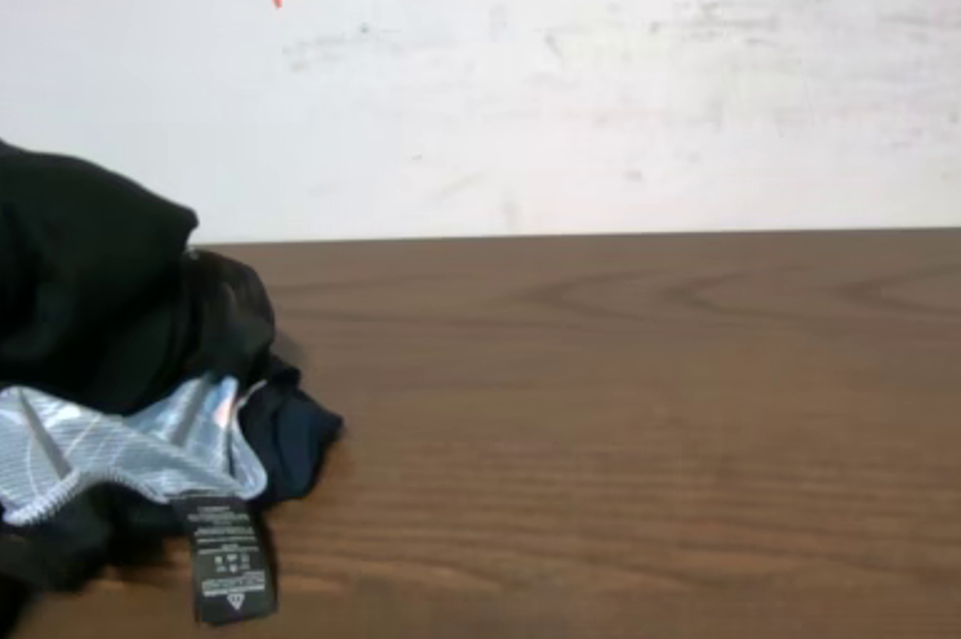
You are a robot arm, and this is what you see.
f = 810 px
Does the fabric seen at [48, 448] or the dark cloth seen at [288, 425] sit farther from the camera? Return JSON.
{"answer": "dark cloth"}
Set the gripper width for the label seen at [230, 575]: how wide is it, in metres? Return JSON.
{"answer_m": 0.026}
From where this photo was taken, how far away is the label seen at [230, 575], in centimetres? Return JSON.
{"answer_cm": 30.1}
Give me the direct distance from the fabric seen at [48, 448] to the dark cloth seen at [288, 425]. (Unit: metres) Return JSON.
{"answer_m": 0.101}
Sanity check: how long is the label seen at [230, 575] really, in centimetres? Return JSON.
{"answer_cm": 4.9}
